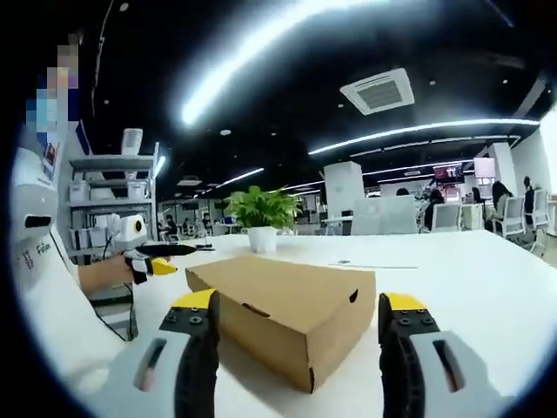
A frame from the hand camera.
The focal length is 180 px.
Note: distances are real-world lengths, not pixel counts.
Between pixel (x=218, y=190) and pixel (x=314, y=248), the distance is 5.31 m.
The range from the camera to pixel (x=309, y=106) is 2.63 m.
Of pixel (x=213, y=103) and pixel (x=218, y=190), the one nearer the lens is pixel (x=213, y=103).
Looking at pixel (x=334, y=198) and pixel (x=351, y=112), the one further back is pixel (x=334, y=198).
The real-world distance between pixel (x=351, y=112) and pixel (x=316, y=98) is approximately 0.74 m.
